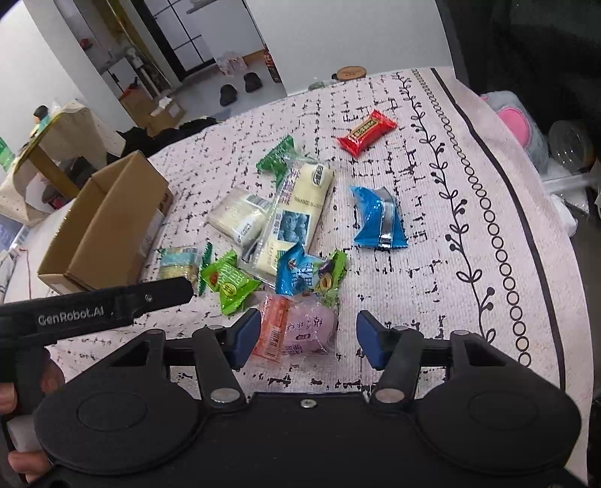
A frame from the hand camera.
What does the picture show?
A black gripper is held over a cloth-covered table with a group of colorful packaged items on it.
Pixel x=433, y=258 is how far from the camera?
0.205 metres
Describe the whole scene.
A black gripper reaches over a table covered with a white cloth that has dark printed patterns. Several colorful wrapped packets lie in the middle, with an open cardboard box to the left. A room with white walls and a doorway is visible behind the table.
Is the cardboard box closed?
No, it's open.
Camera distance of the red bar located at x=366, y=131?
0.289 metres
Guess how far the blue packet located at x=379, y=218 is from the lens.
0.216 metres
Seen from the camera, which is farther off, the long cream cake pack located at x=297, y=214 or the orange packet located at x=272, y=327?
The long cream cake pack
